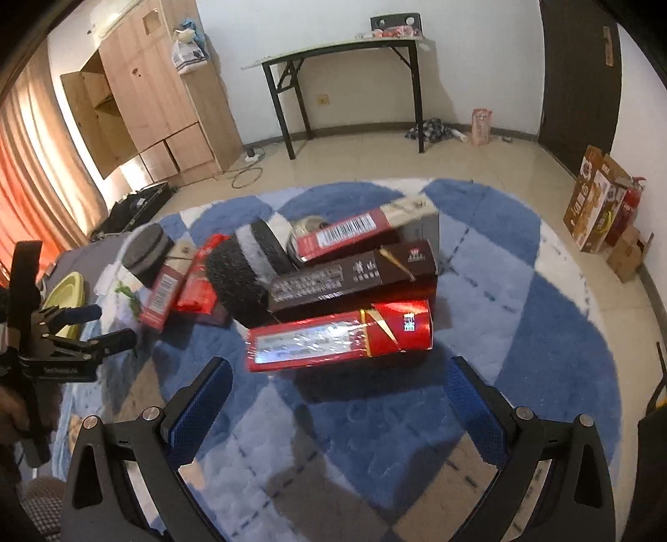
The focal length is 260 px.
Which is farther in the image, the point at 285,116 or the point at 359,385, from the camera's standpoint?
the point at 285,116

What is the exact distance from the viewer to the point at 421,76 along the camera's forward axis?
1.316m

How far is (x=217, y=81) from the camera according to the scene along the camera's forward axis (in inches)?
55.11

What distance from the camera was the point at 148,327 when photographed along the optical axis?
0.741ft

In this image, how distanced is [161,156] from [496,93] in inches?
104.53

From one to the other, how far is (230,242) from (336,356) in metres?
0.099

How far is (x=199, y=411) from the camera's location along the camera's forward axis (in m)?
0.076

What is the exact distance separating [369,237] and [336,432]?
11.6 centimetres

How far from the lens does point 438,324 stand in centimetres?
15.9

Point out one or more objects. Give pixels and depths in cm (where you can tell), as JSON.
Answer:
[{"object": "shiny red long carton", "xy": [340, 336], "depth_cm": 11.2}, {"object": "dark brown carton", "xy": [354, 277], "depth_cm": 12.6}, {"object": "wooden cabinet", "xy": [154, 96], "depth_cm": 115.3}, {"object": "black-legged table", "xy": [346, 46]}]

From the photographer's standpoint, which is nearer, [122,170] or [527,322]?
[527,322]

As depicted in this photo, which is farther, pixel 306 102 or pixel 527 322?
pixel 306 102

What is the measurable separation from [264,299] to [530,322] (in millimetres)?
178

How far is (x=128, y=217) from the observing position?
1.516m

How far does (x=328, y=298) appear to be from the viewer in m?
0.125

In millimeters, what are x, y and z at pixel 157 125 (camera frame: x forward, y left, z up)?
(1350, 1330, 1207)

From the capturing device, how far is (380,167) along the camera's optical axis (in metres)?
1.349

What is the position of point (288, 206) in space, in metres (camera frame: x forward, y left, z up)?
(0.277, 0.049, 0.088)
